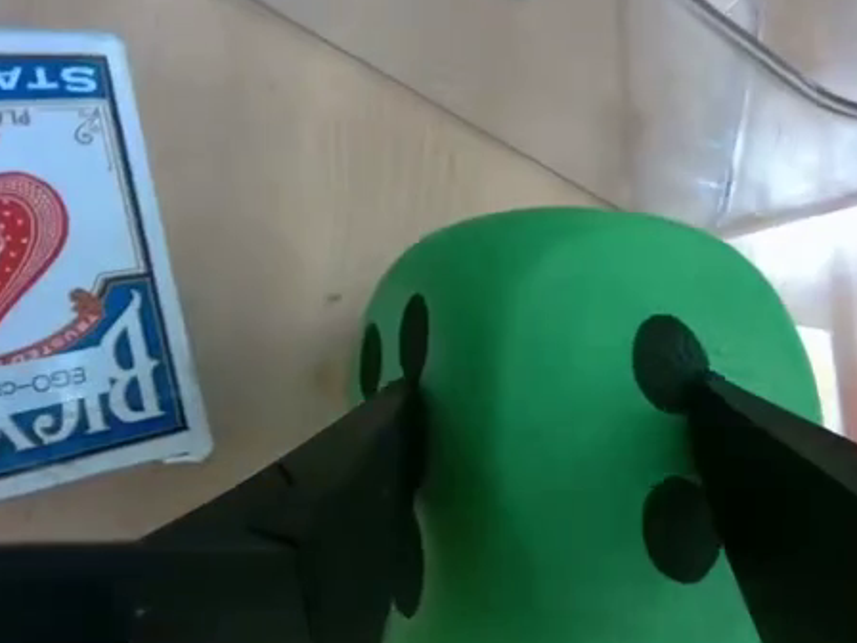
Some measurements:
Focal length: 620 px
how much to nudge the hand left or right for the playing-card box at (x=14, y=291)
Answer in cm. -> 10.4 centimeters left
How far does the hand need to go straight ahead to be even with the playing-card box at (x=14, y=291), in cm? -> ~1.3 centimeters
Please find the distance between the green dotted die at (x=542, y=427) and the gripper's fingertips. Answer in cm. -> ~1.9 centimeters
